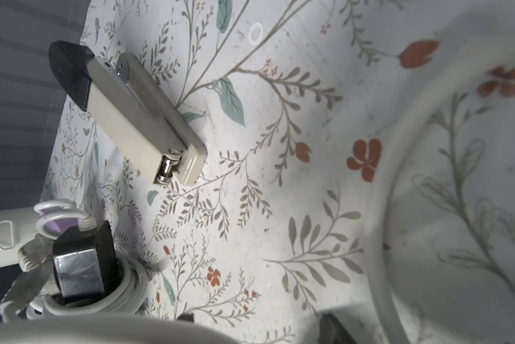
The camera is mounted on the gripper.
Q: What is the longest measurement of the stapler at [115, 92]?
Options: 51.6 cm | 99.1 cm | 13.9 cm | 26.8 cm
A: 13.9 cm
Q: How far away from the viewer does the stapler at [115, 92] sit?
Options: 17.1 cm | 11.1 cm | 4.6 cm | 7.1 cm
A: 17.1 cm
